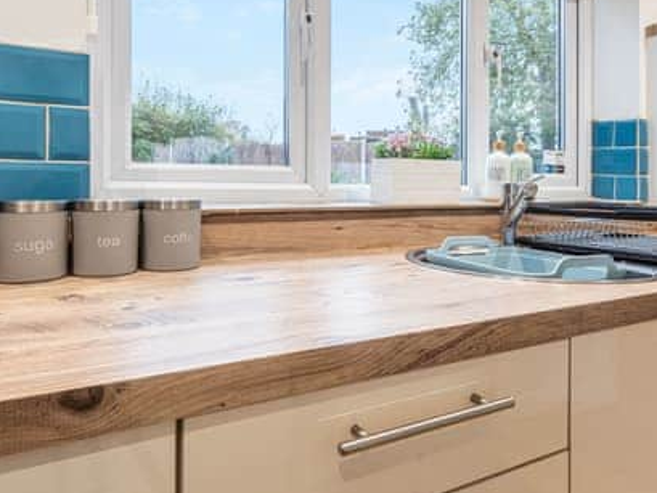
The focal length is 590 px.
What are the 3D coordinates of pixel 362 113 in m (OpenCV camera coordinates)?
(0.10, -0.40, 1.76)

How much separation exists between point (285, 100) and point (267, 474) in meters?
1.20

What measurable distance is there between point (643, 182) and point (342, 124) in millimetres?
1214

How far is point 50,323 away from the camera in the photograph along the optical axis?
2.17 feet

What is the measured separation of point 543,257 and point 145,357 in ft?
3.60

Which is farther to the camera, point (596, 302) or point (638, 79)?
point (638, 79)

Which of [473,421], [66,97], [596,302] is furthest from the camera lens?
[66,97]

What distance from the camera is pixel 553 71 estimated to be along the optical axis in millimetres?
2311

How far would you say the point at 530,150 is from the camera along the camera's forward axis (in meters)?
2.22

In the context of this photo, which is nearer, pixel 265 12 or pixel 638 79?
pixel 265 12

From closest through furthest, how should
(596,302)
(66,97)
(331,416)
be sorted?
1. (331,416)
2. (596,302)
3. (66,97)

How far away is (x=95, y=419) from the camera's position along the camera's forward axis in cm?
47

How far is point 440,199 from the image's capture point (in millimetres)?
1698

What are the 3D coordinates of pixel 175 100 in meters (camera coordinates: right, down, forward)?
(-0.38, -0.36, 1.43)

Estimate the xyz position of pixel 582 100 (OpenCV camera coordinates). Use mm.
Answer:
(964, -563, 2327)

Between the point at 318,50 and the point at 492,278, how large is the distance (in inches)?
33.5

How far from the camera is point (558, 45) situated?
232 centimetres

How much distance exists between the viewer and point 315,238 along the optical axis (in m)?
1.39

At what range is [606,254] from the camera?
1325mm

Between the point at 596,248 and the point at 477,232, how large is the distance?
1.26 ft

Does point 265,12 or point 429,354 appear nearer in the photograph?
point 429,354

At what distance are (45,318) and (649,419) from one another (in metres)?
0.88

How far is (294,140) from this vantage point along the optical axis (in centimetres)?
160
